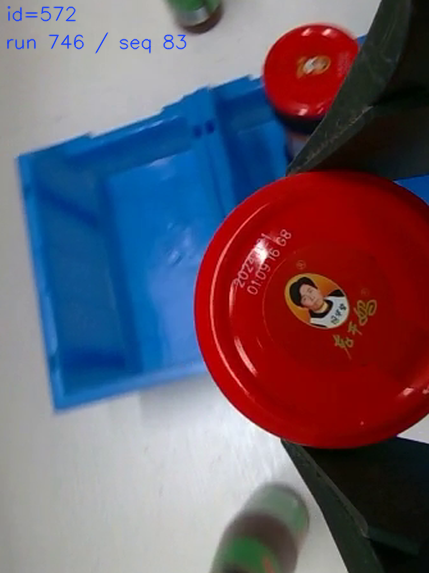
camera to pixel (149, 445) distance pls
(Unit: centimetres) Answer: 45.3
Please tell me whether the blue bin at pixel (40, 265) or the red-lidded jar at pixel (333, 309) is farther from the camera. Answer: blue bin
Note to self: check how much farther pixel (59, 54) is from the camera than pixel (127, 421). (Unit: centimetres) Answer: 8.8
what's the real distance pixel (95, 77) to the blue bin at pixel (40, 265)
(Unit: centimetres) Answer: 25.3
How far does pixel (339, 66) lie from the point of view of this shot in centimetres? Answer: 31.6
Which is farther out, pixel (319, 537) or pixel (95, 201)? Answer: pixel (95, 201)
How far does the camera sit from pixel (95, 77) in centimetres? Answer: 53.3
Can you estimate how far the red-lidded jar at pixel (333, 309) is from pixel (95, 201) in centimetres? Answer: 41.6
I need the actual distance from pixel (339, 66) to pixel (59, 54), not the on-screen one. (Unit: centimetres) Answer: 35.8
